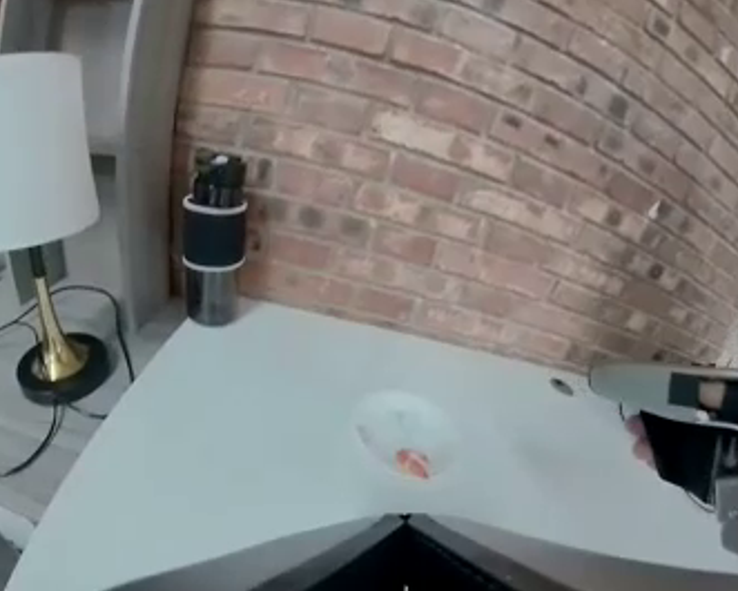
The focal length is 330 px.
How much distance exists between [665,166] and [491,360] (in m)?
0.515

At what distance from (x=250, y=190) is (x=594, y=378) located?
1.786 ft

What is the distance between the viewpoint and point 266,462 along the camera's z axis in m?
0.333

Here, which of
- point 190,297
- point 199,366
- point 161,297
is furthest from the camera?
point 161,297

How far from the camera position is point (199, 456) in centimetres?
31.8

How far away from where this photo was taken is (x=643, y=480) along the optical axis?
41.2cm

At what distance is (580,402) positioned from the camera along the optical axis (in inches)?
23.20

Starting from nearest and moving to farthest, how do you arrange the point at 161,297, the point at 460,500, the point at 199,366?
the point at 460,500 < the point at 199,366 < the point at 161,297

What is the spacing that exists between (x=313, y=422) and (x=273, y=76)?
1.636 ft

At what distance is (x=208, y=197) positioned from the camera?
437mm

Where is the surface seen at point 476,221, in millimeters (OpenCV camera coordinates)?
(180, -129, 561)

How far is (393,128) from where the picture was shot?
0.504m

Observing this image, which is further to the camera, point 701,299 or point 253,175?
point 701,299

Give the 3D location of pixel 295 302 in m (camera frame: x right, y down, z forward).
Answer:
(-0.138, 0.011, 0.631)

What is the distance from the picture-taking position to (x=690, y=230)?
0.535m

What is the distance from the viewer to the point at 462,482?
361 mm

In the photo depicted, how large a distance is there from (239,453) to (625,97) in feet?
2.546

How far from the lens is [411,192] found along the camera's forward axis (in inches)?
21.42

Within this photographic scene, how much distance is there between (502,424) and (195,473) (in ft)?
1.419

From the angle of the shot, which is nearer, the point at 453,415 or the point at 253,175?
the point at 453,415

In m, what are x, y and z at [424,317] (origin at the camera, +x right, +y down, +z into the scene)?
(0.106, 0.041, 0.640)

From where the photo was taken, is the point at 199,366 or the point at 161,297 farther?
the point at 161,297

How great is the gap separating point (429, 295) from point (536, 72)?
41.4cm
